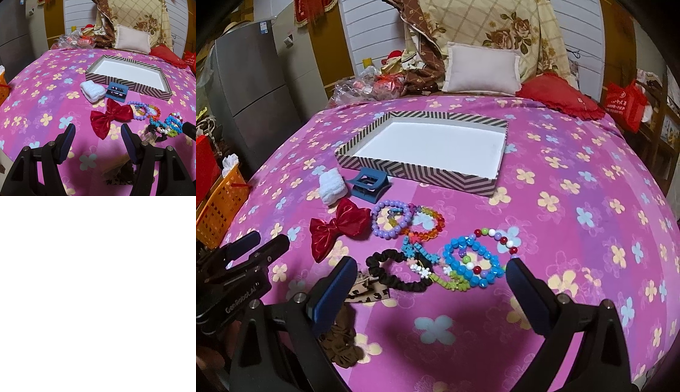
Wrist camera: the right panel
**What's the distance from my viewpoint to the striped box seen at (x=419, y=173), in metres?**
approx. 0.291 metres

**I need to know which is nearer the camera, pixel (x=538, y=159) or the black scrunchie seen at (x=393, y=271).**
the black scrunchie seen at (x=393, y=271)

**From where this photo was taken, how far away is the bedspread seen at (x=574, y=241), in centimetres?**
approx. 19.4 centimetres

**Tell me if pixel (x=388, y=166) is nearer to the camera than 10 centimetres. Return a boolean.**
false

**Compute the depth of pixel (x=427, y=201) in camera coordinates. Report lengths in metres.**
approx. 0.279 metres

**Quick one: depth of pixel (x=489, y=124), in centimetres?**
approx. 39.4 centimetres

